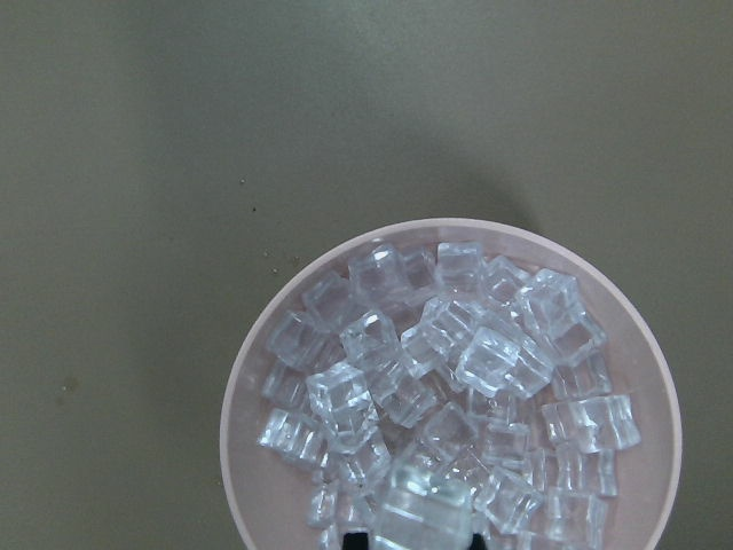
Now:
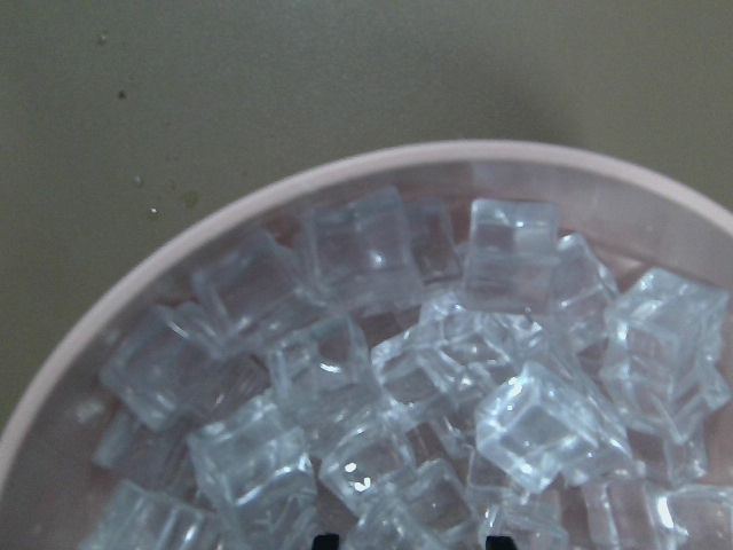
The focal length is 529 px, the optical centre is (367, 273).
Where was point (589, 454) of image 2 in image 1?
[527, 378]
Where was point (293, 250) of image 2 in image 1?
[348, 279]
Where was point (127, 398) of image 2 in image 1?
[279, 355]
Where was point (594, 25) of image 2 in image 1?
[523, 128]
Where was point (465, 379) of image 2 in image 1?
[451, 343]
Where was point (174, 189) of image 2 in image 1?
[285, 257]
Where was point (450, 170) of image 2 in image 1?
[410, 234]
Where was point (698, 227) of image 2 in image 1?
[536, 245]
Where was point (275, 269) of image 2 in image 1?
[340, 290]
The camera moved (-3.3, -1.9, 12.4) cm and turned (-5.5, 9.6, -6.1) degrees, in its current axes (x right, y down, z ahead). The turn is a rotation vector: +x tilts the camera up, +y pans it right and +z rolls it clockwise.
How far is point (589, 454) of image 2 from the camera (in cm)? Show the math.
Match in image 1: (527, 378)
Lens distortion: small
Corrected for the turn = (527, 378) rotated by (5.5, -9.6, 6.1) degrees = (424, 334)
Parallax in x = 424 - 589 = -165 px
Pixels from centre = 424 - 367 = 57 px
Depth = (focal length · move right - pixels from centre · move ahead) / parallax = (529 · (-3.3) - 57 · 12.4) / (-165) = (-1745.7 - 706.8) / (-165) = -2452.5 / (-165) = 14.9 cm
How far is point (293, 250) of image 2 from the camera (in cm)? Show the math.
Match in image 1: (348, 279)
Lens distortion: small
Corrected for the turn = (348, 279) rotated by (5.5, -9.6, 6.1) degrees = (260, 221)
Parallax in x = 260 - 293 = -33 px
Pixels from centre = 260 - 367 = -107 px
Depth = (focal length · move right - pixels from centre · move ahead) / parallax = (529 · (-3.3) - (-107) · 12.4) / (-33) = (-1745.7 - (-1326.8)) / (-33) = -418.9 / (-33) = 12.7 cm
